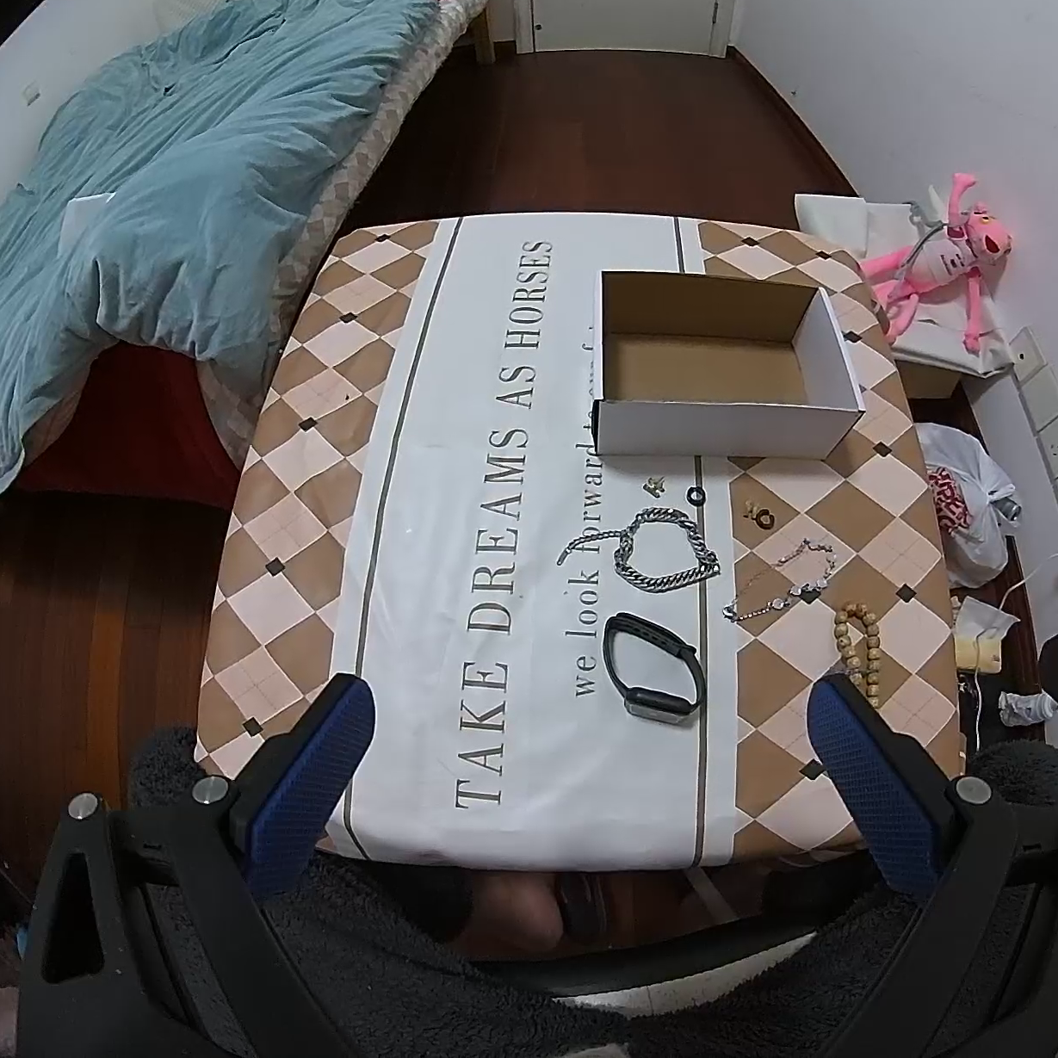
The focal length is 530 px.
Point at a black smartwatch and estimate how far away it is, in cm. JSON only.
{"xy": [658, 706], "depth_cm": 30.0}
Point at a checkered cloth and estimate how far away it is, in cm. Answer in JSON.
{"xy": [868, 500], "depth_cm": 36.4}
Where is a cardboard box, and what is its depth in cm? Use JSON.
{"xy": [701, 364], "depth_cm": 40.5}
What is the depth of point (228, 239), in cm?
35.4
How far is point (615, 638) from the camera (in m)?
0.329
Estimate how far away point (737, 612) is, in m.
0.335
